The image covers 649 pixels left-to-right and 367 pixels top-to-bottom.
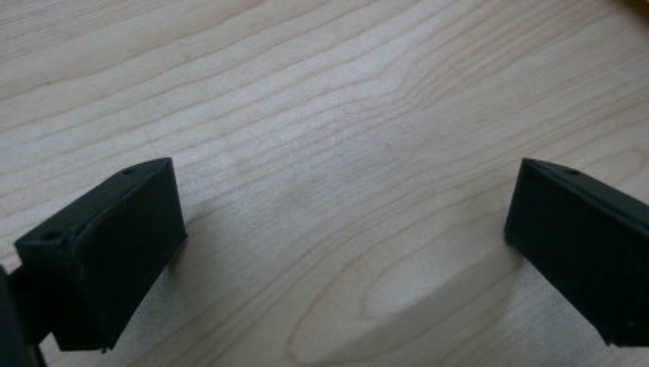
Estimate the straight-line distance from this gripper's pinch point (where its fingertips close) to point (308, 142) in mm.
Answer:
13

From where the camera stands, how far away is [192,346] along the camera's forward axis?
86mm

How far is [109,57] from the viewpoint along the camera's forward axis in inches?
4.66

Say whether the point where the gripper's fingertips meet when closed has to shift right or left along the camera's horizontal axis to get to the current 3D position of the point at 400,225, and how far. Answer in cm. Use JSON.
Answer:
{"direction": "right", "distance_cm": 1.8}

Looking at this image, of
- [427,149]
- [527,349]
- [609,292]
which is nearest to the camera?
[609,292]

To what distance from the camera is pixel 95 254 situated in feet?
0.189

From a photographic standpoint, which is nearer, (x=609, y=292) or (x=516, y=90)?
(x=609, y=292)

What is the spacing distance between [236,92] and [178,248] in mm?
56

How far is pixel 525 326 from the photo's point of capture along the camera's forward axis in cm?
8.8

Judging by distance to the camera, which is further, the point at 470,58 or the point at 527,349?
the point at 470,58

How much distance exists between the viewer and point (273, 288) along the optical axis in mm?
91

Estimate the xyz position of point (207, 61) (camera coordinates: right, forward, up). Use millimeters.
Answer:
(-42, 119, 44)

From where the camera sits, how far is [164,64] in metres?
0.118

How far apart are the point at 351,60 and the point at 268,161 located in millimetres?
49

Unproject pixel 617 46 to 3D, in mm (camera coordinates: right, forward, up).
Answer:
(110, 124, 51)

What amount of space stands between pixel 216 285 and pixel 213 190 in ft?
0.092

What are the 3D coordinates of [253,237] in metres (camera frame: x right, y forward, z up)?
(-0.021, 0.096, -0.016)

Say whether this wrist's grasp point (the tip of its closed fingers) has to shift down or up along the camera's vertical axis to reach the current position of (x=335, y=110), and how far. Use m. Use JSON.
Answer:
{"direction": "up", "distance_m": 0.020}

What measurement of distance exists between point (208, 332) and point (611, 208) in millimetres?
94

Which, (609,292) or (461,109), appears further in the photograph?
(461,109)

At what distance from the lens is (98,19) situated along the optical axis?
12.5 centimetres

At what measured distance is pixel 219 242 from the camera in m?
0.096

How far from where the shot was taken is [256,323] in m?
0.088

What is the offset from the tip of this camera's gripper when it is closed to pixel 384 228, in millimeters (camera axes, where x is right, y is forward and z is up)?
(13, -10, -18)

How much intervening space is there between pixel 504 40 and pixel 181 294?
0.462 ft

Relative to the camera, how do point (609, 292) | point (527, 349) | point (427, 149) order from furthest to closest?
point (427, 149) > point (527, 349) > point (609, 292)

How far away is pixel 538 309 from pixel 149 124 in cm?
12.9
